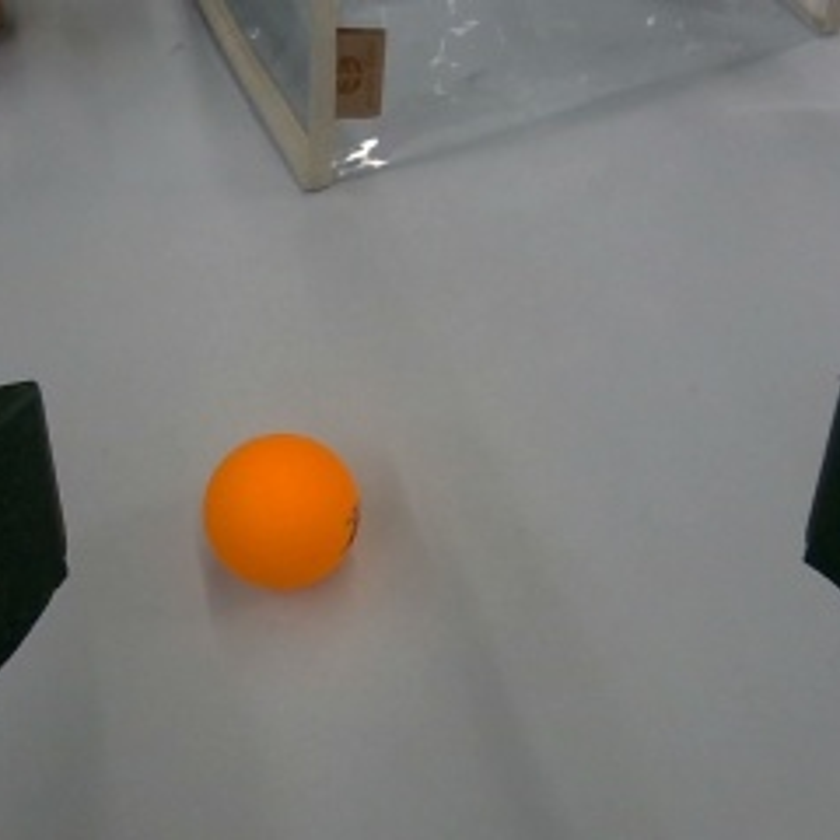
<question>If the items were listed from top to bottom as they appear in the image, would the orange ball @ x=281, y=512 come after the small tag @ x=358, y=43?</question>
<answer>Yes.</answer>
<question>If a marble started at the orange ball @ x=281, y=512 and rolled straight toward the left edge of the photo, would it cross the photo's centre line?</question>
<answer>No.</answer>
